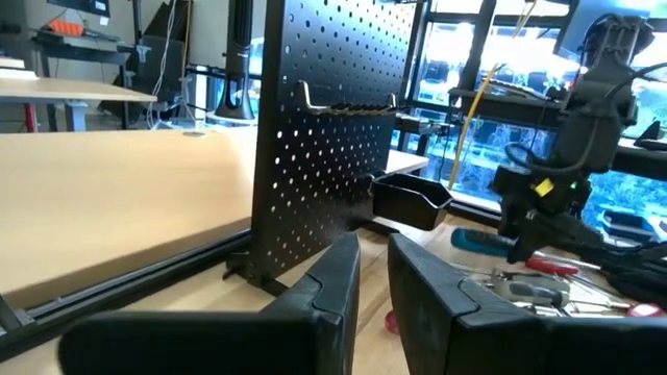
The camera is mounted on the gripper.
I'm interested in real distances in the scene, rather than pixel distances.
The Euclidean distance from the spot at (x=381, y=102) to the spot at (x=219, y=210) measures 0.325 m.
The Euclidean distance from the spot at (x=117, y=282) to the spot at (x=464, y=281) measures 0.381 m.
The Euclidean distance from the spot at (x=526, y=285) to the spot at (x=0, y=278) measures 0.605 m.
